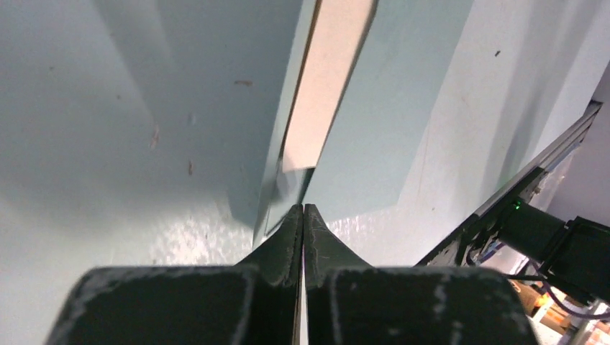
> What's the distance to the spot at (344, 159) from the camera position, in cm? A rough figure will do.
17 centimeters.
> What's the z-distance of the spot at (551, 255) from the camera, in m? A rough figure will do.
0.37 meters.
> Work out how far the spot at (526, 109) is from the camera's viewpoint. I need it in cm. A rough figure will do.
32 centimeters.
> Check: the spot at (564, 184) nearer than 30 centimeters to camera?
No.
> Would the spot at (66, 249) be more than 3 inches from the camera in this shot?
Yes.
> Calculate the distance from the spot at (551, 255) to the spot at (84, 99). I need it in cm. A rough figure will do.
47 centimeters.
